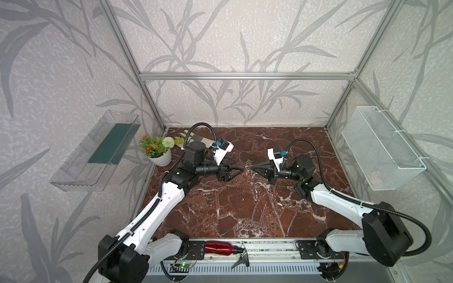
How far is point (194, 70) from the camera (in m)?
0.967
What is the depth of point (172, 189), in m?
0.505
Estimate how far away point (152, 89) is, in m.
1.048
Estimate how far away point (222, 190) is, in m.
0.936
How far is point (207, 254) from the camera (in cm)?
74.4
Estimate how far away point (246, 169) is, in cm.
70.5
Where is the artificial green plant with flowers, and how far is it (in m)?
(155, 147), 0.884 m
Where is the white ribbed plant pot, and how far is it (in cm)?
(163, 160), 97.4 cm
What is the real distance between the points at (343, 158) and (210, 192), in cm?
86.4
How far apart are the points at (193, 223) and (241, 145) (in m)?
0.544
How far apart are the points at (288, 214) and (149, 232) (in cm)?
64.6
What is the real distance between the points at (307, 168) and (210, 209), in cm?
52.6
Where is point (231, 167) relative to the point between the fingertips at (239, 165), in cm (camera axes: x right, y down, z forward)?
-3.0, -0.6, -7.7
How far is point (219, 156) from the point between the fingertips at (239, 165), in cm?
11.1
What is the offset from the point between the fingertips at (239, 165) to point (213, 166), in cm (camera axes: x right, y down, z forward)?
-9.5, -0.9, -7.0
